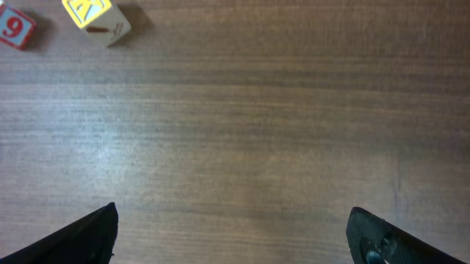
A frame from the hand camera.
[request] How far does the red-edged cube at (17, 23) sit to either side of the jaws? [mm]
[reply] left by 178 mm
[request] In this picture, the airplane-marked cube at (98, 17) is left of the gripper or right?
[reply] left
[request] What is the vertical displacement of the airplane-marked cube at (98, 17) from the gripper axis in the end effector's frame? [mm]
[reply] up by 75 mm
